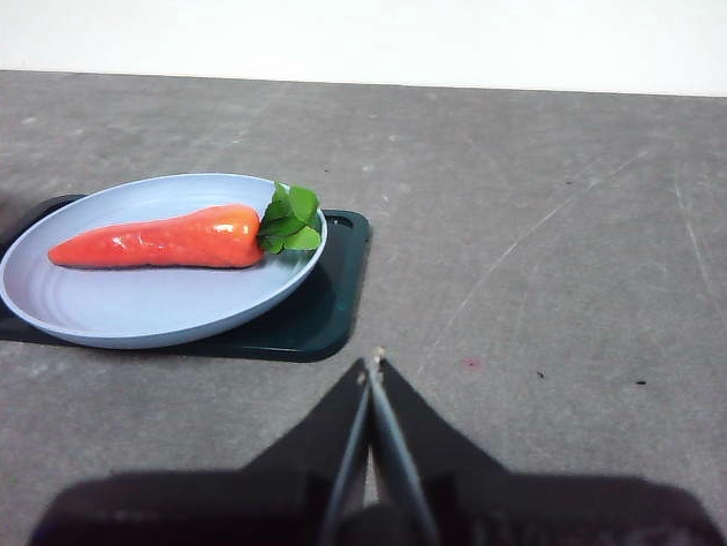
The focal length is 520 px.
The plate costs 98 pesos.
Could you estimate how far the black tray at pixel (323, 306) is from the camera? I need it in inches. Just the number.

12.8

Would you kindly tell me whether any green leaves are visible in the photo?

Yes, there are green leaves visible in the photo.

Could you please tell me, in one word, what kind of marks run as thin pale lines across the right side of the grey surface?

Scratches

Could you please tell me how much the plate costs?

The plate costs 98 pesos.

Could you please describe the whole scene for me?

A pale blue plate holding an orange-red, carrot-shaped item with green leaves sits on a dark tray at the left. The tray rests on a worn grey surface, with a plain white area behind it. The dark jaws of a gripper reach in from the bottom of the view.

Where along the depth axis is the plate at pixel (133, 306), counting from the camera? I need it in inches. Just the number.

12.7

